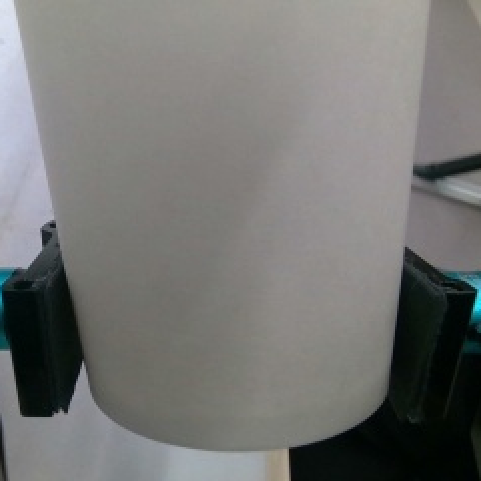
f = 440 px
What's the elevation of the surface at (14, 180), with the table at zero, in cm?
0.0
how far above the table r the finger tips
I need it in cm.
10.5
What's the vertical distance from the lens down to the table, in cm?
19.8
